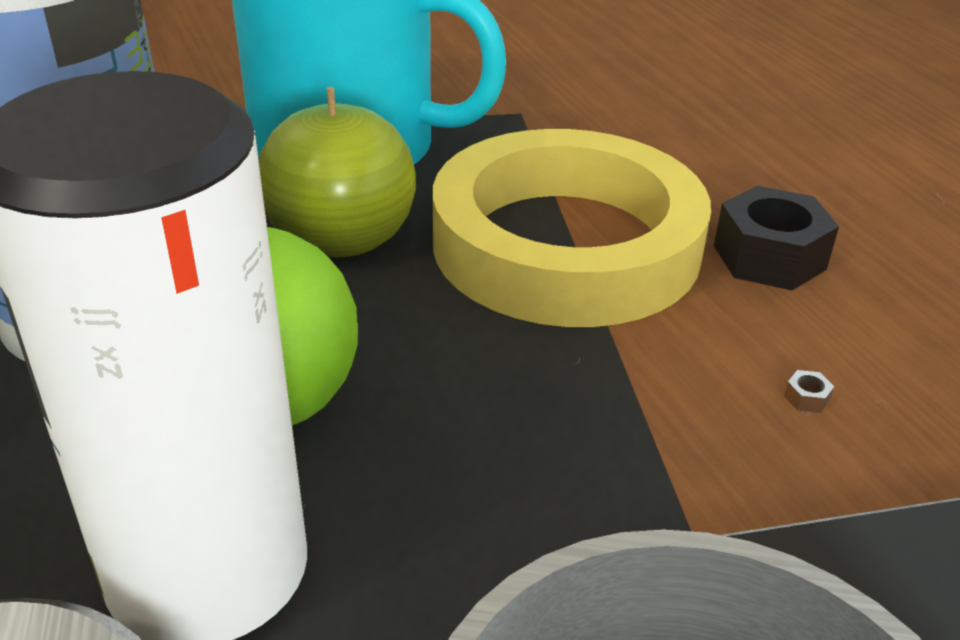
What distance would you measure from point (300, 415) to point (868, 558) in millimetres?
164

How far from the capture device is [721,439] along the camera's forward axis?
0.317 metres

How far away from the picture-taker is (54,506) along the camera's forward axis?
288 millimetres

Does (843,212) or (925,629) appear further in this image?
(843,212)

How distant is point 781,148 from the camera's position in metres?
0.472

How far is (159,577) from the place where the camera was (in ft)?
0.755

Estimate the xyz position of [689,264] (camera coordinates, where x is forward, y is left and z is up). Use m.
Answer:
(0.368, -0.077, 0.020)

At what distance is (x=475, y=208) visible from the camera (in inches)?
14.84

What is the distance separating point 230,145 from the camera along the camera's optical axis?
18.6 centimetres

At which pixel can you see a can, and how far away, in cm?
(155, 345), 19.0 cm

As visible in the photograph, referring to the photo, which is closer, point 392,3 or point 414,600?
point 414,600

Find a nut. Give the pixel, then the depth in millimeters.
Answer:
[812,385], 334 millimeters

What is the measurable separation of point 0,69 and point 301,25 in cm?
14.4

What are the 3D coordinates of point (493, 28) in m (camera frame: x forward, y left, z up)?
(0.409, -0.005, 0.119)

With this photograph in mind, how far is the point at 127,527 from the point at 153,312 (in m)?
0.061

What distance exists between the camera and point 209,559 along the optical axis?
0.753ft

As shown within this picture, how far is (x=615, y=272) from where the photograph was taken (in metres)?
0.347

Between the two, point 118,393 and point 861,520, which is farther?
point 861,520

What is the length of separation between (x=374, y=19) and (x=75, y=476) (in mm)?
240
